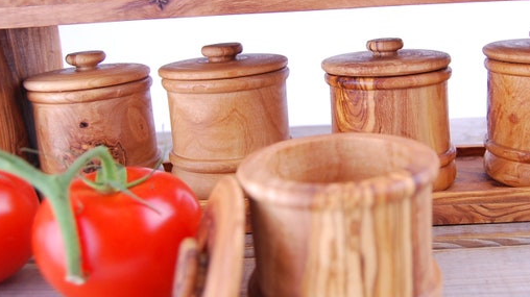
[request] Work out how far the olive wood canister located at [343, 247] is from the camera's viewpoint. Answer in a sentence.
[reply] The olive wood canister located at [343, 247] lies at roughly 354 millimetres from the camera.
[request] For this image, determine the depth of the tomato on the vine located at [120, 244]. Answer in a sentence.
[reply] Relative to the camera, the tomato on the vine located at [120, 244] sits at a depth of 383 millimetres.
